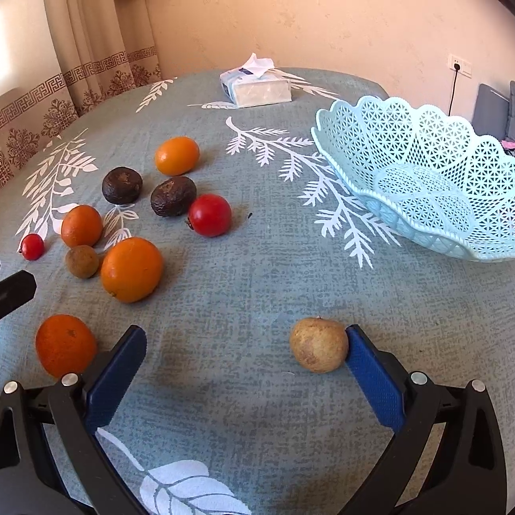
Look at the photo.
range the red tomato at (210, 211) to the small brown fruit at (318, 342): 10 centimeters
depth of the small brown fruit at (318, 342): 10 centimeters
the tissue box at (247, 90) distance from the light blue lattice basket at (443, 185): 29 centimeters
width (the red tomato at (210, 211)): 3 centimeters
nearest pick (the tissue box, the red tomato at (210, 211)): the red tomato
